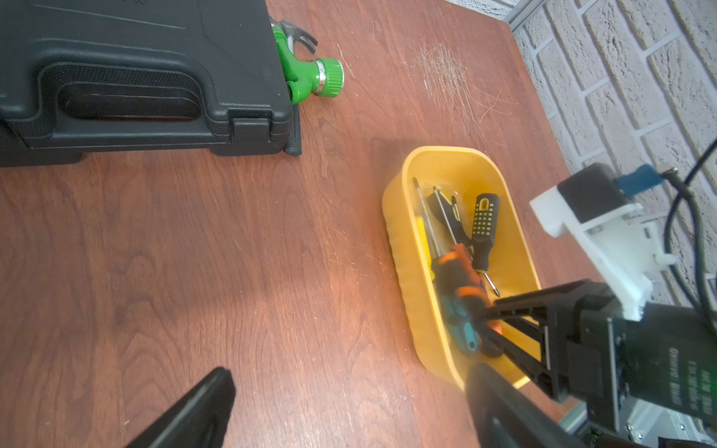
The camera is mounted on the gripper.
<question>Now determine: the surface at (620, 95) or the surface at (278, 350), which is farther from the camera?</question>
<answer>the surface at (620, 95)</answer>
